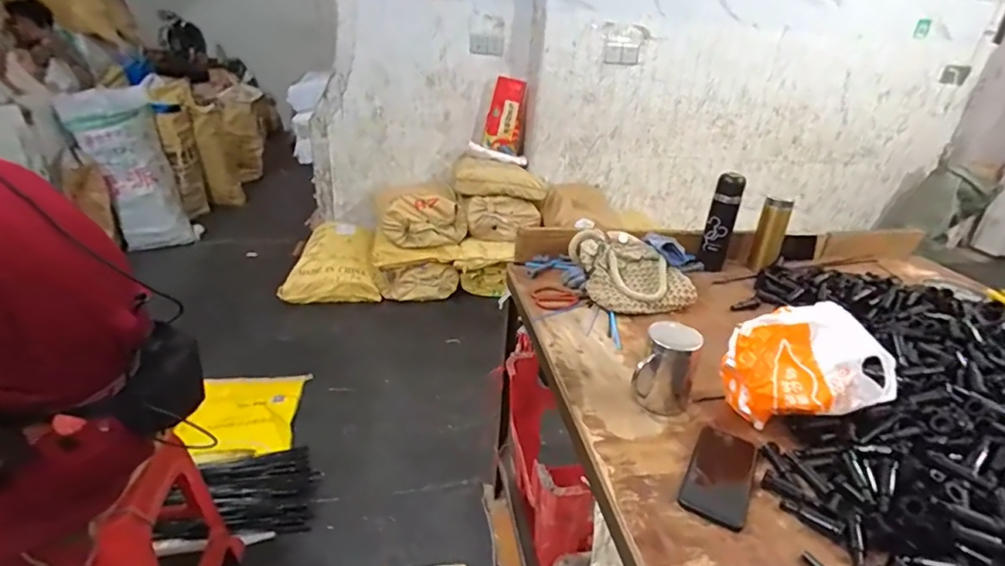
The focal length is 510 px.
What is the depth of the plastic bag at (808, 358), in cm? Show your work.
Endpoints: (723, 390), (894, 358)
Physical size ~ 24.4 cm
Apparent size = sqrt((894 - 723)**2 + (390 - 358)**2) = 174 px
Depth = focal length * physical size / apparent size = 510 * 24.4 / 174 = 71.5 cm
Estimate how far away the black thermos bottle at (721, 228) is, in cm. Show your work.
Endpoints: (734, 172), (707, 271)
Physical size ~ 24.6 cm
Apparent size = sqrt((734 - 707)**2 + (271 - 172)**2) = 103 px
Depth = focal length * physical size / apparent size = 510 * 24.6 / 103 = 121.8 cm
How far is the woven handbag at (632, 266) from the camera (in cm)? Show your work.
Endpoints: (577, 231), (673, 311)
Physical size ~ 26.7 cm
Apparent size = sqrt((673 - 577)**2 + (311 - 231)**2) = 125 px
Depth = focal length * physical size / apparent size = 510 * 26.7 / 125 = 108.9 cm
